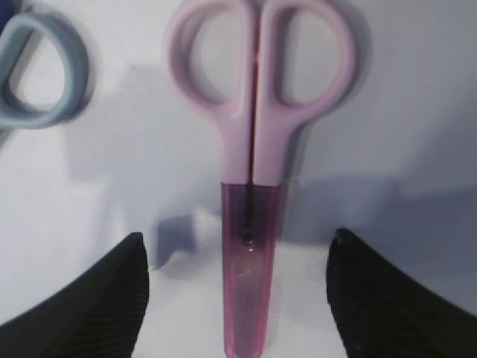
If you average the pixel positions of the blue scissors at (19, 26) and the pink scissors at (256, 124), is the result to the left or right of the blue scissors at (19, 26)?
right
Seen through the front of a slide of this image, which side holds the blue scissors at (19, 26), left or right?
left
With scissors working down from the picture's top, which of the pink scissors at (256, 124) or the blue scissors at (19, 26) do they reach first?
the blue scissors
